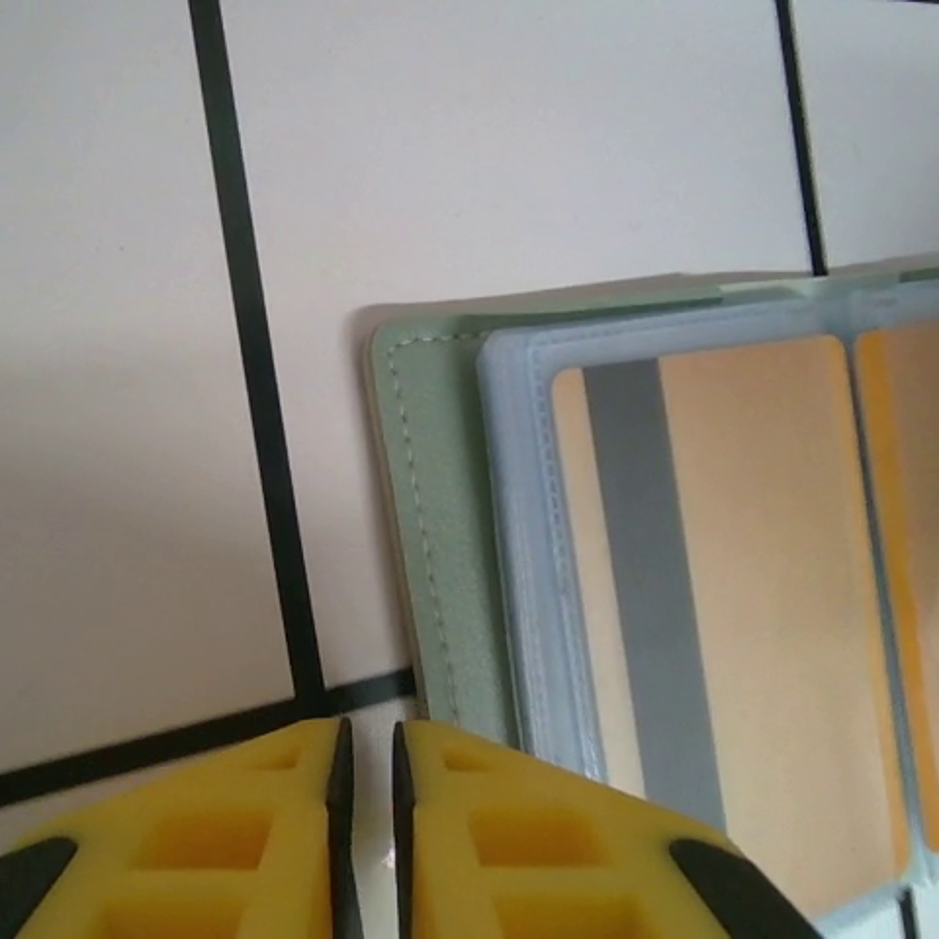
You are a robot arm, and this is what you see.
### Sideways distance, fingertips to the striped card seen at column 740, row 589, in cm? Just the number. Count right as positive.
5.5

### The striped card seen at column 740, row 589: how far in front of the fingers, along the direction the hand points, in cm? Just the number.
2.8

